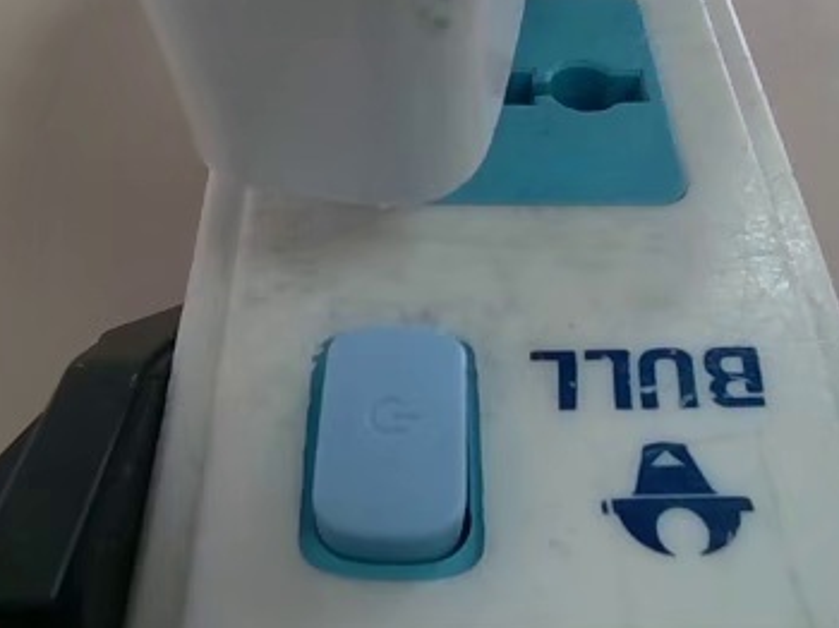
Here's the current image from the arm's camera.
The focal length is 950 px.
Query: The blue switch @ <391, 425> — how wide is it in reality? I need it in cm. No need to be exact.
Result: 1 centimetre.
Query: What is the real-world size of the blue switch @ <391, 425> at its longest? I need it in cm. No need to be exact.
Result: 2 centimetres.
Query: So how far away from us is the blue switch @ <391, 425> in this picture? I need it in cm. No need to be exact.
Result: 7 centimetres.
